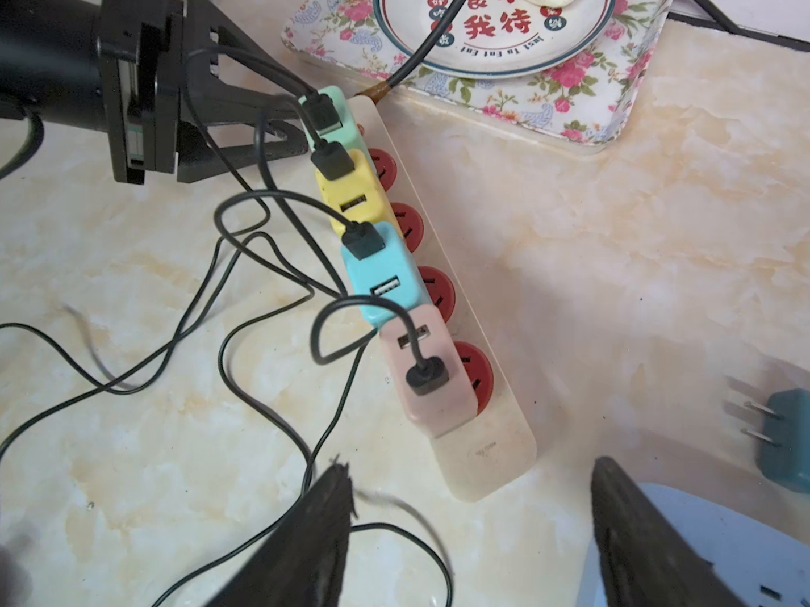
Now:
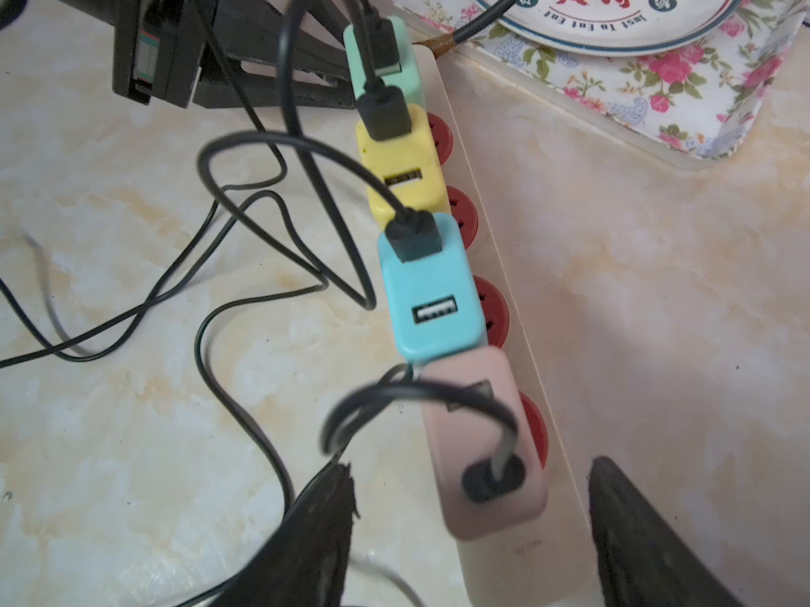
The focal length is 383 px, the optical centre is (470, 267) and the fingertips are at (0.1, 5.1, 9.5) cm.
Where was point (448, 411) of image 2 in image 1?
[400, 346]
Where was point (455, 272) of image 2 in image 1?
[397, 260]
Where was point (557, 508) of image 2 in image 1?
[503, 418]
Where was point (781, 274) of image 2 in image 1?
[669, 222]
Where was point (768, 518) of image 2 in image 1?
[673, 404]
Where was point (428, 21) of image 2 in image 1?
[367, 72]
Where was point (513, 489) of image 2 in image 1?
[441, 377]
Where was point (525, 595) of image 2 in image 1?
[491, 481]
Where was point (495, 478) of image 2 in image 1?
[421, 367]
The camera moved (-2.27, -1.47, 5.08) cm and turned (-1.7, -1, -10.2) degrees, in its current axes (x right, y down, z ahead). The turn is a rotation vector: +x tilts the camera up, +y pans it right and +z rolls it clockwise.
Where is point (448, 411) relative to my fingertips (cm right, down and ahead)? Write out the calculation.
Same point in image 1: (400, 346)
Lens distortion: small
Without the rotation = (400, 346) rotated by (1.7, 1, 10.2) degrees = (395, 321)
Disparity in y = 321 − 411 = -90 px
Pixels from centre = 321 − 267 = 54 px
Depth = (focal length × move down − pixels from centre × move ahead) ÷ disparity = (383 × (-1.47) − 54 × 5.08) ÷ (-90) = (-563.01 − 274.32) ÷ (-90) = -837.33 ÷ (-90) = 9.3 cm
Right of the camera ≈ -0.5 cm
Down from the camera ≈ 3.3 cm
Offset = (right, down, depth) − fingertips = (-0.5, 3.3, 9.3) − (0.1, 5.1, 9.5) = (-0.6, -1.8, -0.2) cm
Would the fingertips close on that exact spot? maybe
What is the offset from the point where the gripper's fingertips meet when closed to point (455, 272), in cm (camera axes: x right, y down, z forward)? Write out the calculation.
Same point in image 1: (397, 260)
Lens distortion: small
Without the rotation = (397, 260) rotated by (1.7, 1, 10.2) degrees = (407, 237)
Disparity in x = 407 − 455 = -48 px
Pixels from centre = 407 − 470 = -63 px
Depth = (focal length × move right − pixels from centre × move ahead) ÷ disparity = (383 × (-2.27) − (-63) × 5.08) ÷ (-48) = (-869.41 − (-320.04)) ÷ (-48) = -549.37 ÷ (-48) = 11.4 cm
Right of the camera = (x − centre x) × depth ÷ focal length = (455 − 470) × 11.4 ÷ 383 = -0.4 cm
Down from the camera = (y − centre y) × depth ÷ focal length = (272 − 267) × 11.4 ÷ 383 = 0.1 cm
Offset = (right, down, depth) − fingertips = (-0.4, 0.1, 11.4) − (0.1, 5.1, 9.5) = (-0.5, -5.0, 1.9) cm
Would the fingertips close on that exact spot? no
